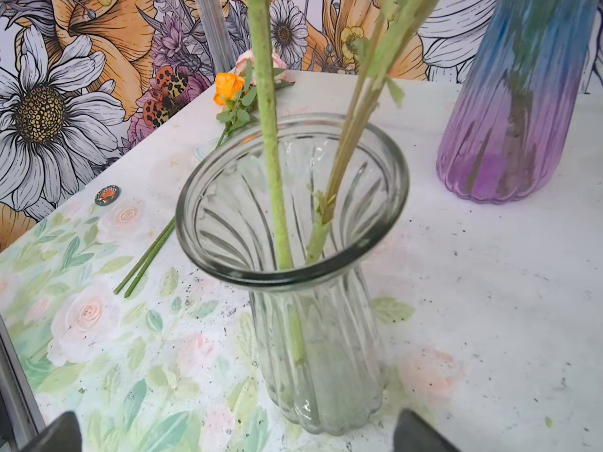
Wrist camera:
Q: How far is the point at <2, 119> to the point at <35, 147>? (Unit: inches)
A: 2.7 inches
Q: How far is the point at <85, 200> to the point at <371, 407>? (Unit: inches)
A: 22.8 inches
Q: How far is the point at <582, 330> to the point at <102, 439>? (Unit: inches)
A: 17.1 inches
Q: Which is nearer to the camera, would you say: the point at <431, 3> or the point at <371, 407>?
A: the point at <431, 3>
